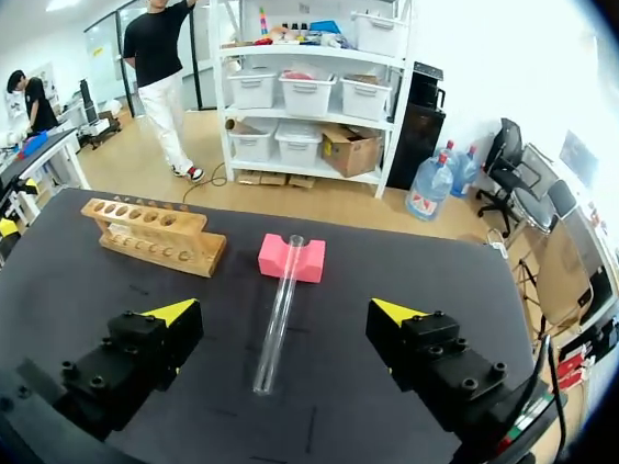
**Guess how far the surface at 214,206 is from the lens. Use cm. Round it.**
That's 151 centimeters.

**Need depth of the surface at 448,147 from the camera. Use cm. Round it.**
That's 151 centimeters.

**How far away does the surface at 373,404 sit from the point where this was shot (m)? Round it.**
Depth: 0.20 meters.

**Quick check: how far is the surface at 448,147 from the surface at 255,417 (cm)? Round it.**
196 centimeters or so.

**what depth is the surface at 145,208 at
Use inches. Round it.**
Around 10 inches.

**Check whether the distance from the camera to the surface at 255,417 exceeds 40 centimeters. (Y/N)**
N

